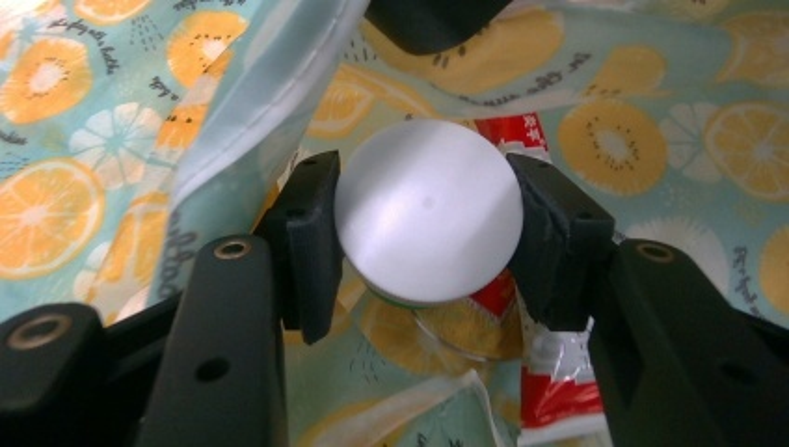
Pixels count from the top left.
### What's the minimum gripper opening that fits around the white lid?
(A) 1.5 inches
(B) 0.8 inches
A

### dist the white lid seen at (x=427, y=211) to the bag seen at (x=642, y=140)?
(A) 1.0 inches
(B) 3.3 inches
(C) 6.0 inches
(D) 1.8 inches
C

